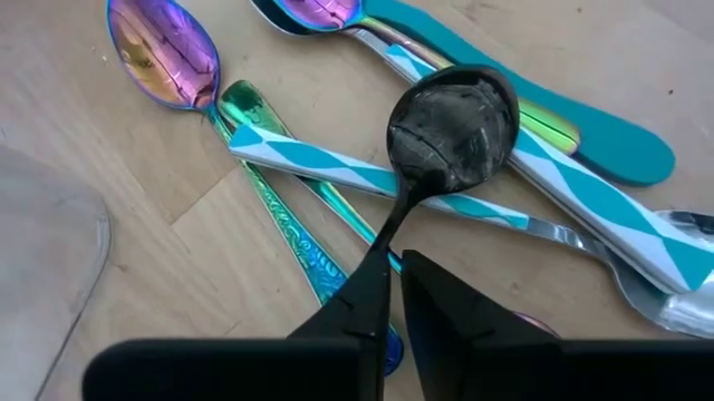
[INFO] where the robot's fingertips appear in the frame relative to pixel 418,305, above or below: above
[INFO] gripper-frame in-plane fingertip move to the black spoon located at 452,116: 1.5 centimetres to the right and 4.3 centimetres up
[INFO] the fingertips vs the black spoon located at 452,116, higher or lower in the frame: lower
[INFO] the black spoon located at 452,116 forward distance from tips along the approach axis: 0.6 centimetres
